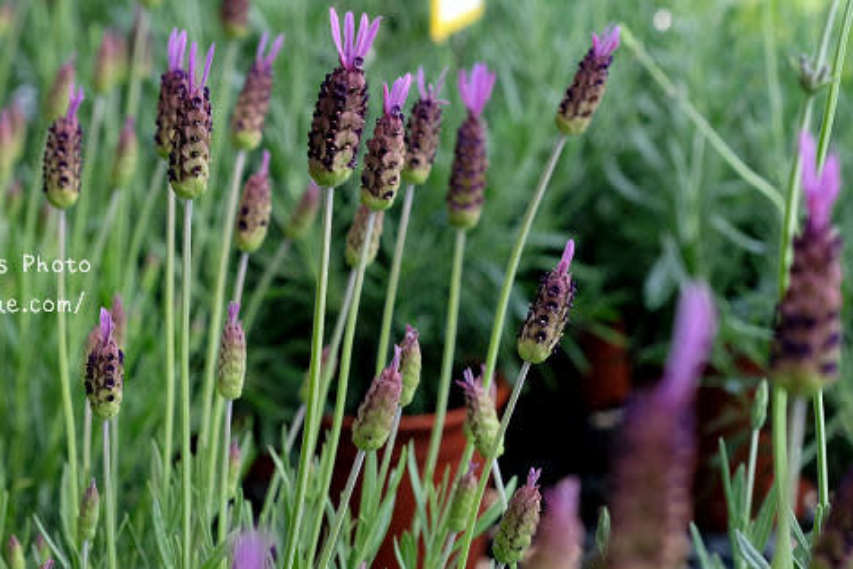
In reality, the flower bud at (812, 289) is 1 cm wide.
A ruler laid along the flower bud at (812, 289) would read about 5 cm.
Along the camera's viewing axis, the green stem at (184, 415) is 59 cm out.
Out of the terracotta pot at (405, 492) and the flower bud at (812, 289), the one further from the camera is the terracotta pot.
